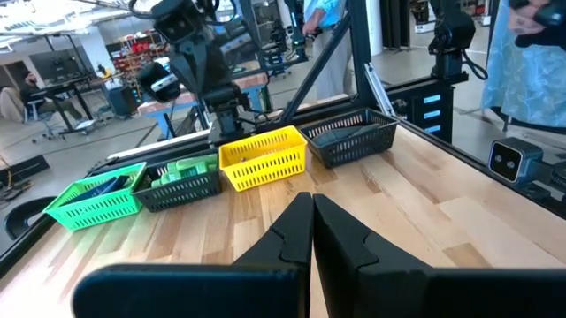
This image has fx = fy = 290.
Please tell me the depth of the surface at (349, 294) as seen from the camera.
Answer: about 6.3 cm
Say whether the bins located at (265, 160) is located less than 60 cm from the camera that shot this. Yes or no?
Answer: yes
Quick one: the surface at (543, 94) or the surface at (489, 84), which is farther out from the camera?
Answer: the surface at (489, 84)
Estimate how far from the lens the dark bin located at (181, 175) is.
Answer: about 51.1 cm
